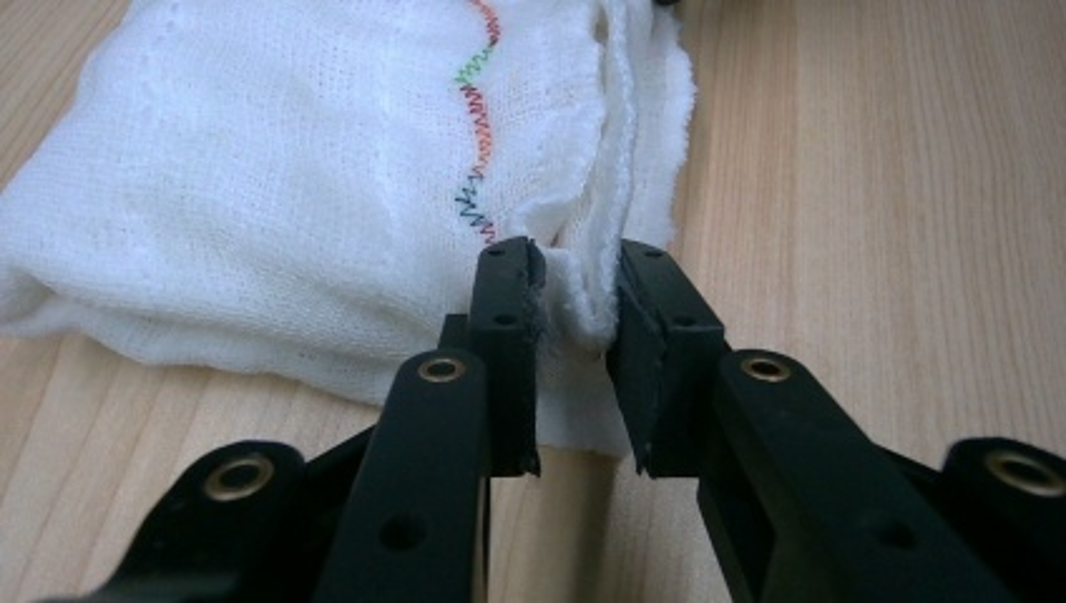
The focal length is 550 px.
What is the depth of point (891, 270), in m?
0.13
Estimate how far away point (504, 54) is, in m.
0.13
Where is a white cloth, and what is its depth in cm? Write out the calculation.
Pixel: (290, 159)
Edges: (69, 115), (667, 236)
Span in the image = √((667 − 69)² + (236 − 115)²) = 610 px
Real span ≈ 12.7 cm
Distance from the camera = focal length × real span ÷ span in the image = 550 × 12.7 ÷ 610 = 11.5 cm
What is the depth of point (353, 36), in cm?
12.9
